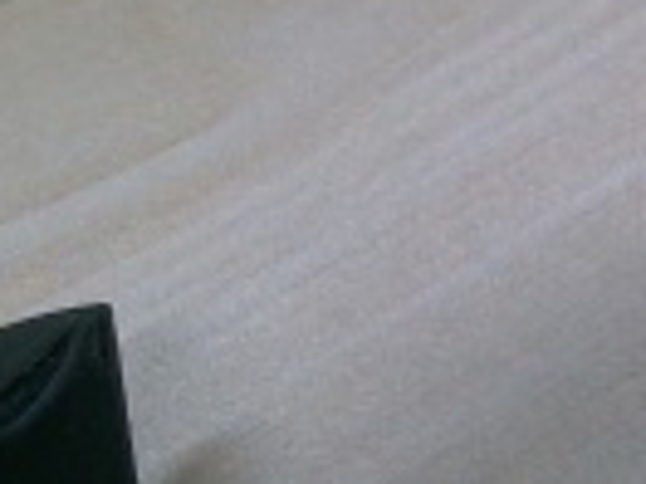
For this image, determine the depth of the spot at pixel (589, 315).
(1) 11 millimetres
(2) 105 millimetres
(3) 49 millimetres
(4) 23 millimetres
2
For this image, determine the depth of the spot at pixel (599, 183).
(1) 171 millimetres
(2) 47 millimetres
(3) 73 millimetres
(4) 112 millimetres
4
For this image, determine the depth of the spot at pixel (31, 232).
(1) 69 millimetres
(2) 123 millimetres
2
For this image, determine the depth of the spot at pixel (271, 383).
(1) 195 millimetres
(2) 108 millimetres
2
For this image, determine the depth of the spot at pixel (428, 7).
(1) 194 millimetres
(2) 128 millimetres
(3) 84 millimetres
2
